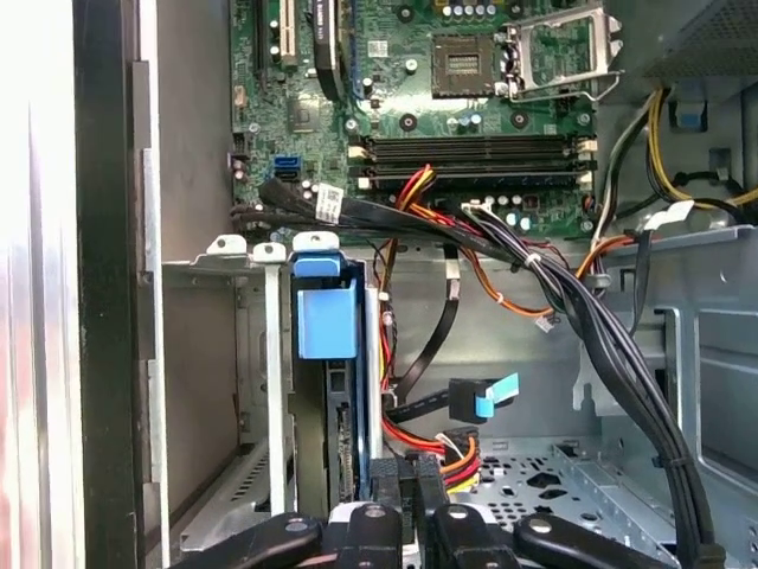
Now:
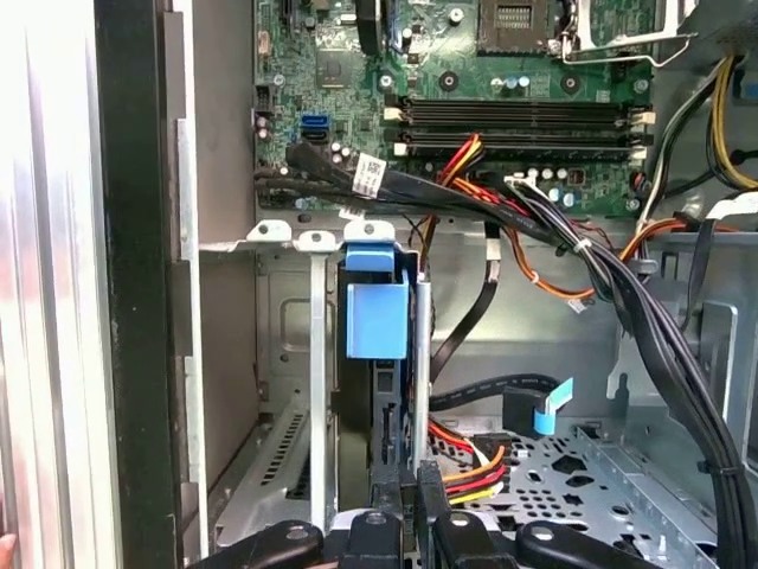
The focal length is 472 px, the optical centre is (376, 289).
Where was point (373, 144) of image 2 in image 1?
[342, 180]
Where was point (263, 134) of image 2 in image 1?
[239, 175]
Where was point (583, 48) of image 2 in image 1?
[527, 87]
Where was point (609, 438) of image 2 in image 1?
[587, 455]
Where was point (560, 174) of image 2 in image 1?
[515, 200]
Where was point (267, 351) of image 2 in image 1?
[247, 381]
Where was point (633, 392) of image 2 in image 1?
[597, 402]
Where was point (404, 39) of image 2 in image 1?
[365, 87]
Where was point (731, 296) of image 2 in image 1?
[673, 300]
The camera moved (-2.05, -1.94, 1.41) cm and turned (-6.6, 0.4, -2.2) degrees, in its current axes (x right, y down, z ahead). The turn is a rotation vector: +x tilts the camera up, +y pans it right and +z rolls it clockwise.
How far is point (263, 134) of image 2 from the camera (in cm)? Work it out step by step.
In image 1: (239, 175)
Lens distortion: small
With the camera's turn undone = (239, 175) rotated by (6.6, -0.4, 2.2) degrees = (236, 110)
Parallax in x = 236 − 263 = -27 px
Pixels from centre = 236 − 376 = -140 px
Depth = (focal length × move right − pixels from centre × move ahead) / parallax = (472 × (-2.05) − (-140) × 1.41) / (-27) = (-967.6 − (-197.4)) / (-27) = -770.2 / (-27) = 28.5 cm
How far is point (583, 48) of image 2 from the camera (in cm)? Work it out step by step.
In image 1: (527, 87)
Lens distortion: small
With the camera's turn undone = (527, 87) rotated by (6.6, -0.4, 2.2) degrees = (541, 26)
Parallax in x = 541 − 583 = -42 px
Pixels from centre = 541 − 376 = 165 px
Depth = (focal length × move right − pixels from centre × move ahead) / parallax = (472 × (-2.05) − 165 × 1.41) / (-42) = (-967.6 − 232.65) / (-42) = -1200.25 / (-42) = 28.6 cm
